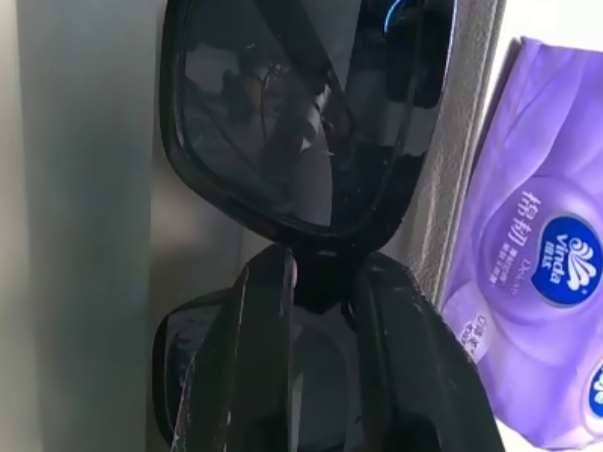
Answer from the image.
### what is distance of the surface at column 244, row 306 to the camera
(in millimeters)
101 mm.

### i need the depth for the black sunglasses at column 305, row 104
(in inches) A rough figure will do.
4 in.

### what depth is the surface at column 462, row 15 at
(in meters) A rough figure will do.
0.12 m.

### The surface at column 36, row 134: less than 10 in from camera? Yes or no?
Yes.

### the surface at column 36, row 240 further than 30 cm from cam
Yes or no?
No.

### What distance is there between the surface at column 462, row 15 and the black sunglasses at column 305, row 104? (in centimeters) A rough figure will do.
4 cm.

